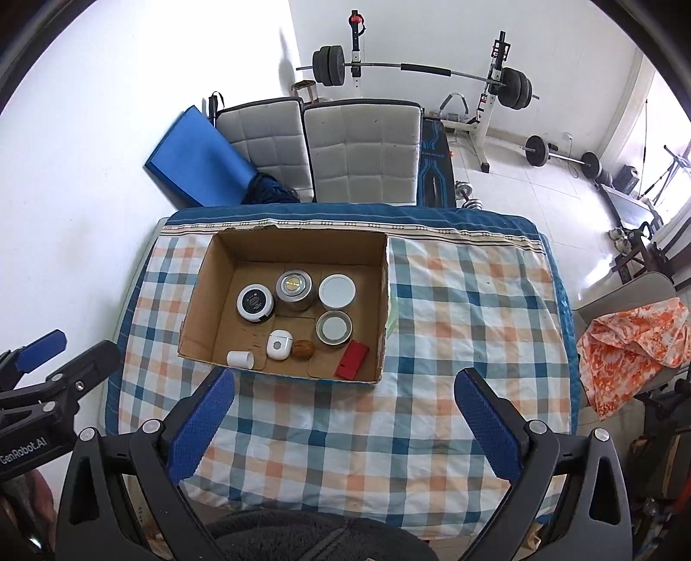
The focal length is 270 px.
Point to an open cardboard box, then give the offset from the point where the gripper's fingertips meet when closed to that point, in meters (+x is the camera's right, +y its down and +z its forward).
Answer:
[204,279], offset (-0.263, -0.063, 0.326)

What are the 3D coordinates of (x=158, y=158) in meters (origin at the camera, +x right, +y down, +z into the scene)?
(-0.574, -0.421, 0.600)

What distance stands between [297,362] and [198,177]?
74.7 centimetres

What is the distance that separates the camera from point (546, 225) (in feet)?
4.72

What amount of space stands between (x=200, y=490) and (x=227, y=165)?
3.421 feet

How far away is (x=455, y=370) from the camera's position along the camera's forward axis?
442 mm

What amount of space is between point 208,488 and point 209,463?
0.190ft

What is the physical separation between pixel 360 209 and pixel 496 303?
369 mm

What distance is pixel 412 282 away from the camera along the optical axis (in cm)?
52.2

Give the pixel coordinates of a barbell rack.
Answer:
[431, 69]

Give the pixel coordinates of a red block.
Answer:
(352,366)

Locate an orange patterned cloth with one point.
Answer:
(630, 341)

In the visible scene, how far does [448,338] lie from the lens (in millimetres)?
468

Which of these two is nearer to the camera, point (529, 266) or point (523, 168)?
point (529, 266)

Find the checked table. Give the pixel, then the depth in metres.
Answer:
[453,310], 0.489 metres

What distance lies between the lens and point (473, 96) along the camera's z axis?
4.961ft

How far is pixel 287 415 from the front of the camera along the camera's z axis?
0.43 m

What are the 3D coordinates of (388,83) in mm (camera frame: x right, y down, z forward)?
(355, -1651, 1592)

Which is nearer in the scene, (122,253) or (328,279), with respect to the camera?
(328,279)

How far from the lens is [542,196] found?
5.085 feet

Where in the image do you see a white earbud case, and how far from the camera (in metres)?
(279, 344), 0.468 metres

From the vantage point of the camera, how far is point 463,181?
1631mm

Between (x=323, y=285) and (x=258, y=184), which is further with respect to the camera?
(x=258, y=184)
